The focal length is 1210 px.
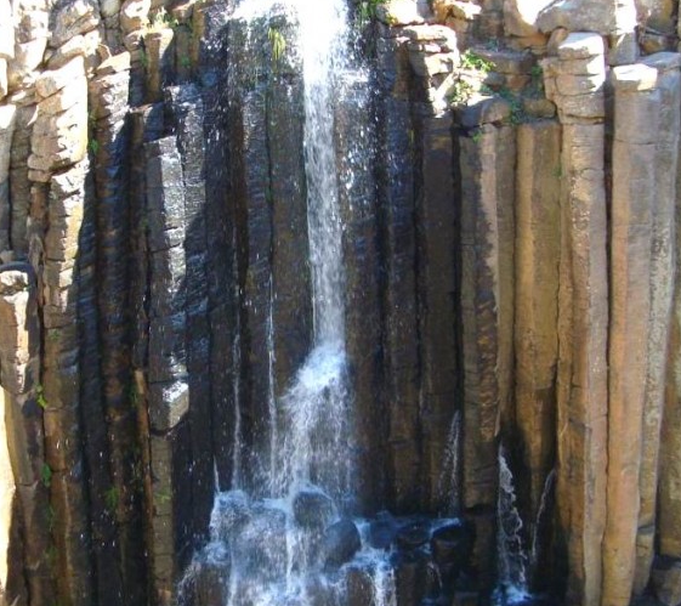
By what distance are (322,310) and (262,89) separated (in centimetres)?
299

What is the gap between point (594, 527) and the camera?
50.0ft

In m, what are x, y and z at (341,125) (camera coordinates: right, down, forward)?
(0.01, -2.29, 15.70)

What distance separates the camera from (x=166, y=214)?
571 inches

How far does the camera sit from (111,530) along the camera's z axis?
15.2 metres

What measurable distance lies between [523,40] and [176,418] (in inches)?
256

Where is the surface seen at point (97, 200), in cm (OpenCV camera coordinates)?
(-296, -124, 1471)

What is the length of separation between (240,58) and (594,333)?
555cm

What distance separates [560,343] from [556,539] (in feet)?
8.72

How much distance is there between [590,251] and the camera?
14.6m

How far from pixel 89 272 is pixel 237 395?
8.51 feet

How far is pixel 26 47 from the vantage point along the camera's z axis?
14827 millimetres

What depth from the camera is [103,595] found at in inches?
600

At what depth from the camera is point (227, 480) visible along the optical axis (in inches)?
628

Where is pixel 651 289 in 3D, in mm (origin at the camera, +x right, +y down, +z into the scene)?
(3760, -161, 14836)

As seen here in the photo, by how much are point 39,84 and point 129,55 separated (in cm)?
132

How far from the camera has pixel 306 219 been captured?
1581 cm

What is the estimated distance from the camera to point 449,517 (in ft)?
53.0
